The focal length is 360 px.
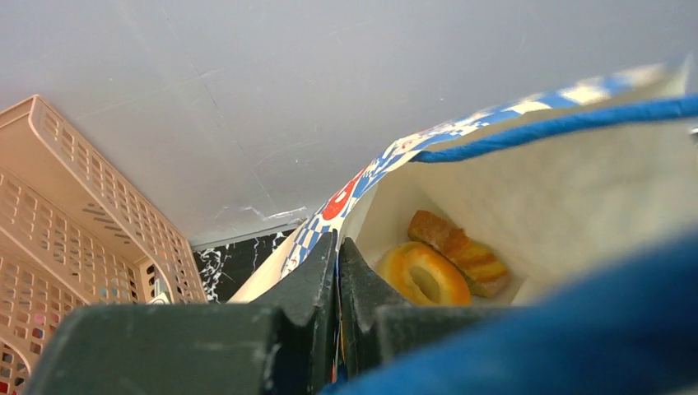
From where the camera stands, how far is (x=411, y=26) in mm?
353

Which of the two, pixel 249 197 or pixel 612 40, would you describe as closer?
pixel 612 40

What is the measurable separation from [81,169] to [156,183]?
120mm

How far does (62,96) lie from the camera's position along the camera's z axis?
0.388 metres

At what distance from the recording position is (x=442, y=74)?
39.0cm

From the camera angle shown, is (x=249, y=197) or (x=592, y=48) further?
(x=249, y=197)

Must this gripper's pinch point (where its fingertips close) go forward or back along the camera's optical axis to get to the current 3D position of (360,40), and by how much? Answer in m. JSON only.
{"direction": "forward", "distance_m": 0.211}

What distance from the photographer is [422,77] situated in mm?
391

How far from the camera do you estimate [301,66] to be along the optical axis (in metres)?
0.377

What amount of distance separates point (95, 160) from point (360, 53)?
1.093ft

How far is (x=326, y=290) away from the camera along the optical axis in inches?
3.67

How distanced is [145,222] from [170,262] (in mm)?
59

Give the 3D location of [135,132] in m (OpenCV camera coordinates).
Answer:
(-0.250, -0.082, 0.426)

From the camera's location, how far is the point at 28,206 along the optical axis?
1.272ft

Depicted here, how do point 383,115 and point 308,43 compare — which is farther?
point 383,115

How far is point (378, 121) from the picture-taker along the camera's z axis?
429mm

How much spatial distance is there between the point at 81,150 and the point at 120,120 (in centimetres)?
5.3

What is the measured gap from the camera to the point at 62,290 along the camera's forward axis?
480mm

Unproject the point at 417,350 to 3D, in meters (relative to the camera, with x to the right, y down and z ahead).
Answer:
(0.007, 0.013, 0.032)

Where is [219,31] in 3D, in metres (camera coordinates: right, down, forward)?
(-0.122, -0.167, 0.349)

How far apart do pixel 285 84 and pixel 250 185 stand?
16.1 cm

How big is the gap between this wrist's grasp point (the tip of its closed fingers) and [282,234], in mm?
378

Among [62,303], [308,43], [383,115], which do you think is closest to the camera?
[308,43]

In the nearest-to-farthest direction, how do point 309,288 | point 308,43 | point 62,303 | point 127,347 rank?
1. point 127,347
2. point 309,288
3. point 308,43
4. point 62,303

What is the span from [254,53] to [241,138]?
4.37 inches

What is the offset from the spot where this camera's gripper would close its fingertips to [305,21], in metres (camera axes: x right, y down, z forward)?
(-0.034, -0.194, 0.197)

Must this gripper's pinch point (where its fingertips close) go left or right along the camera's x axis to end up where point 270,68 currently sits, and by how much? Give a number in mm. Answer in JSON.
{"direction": "left", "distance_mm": 75}
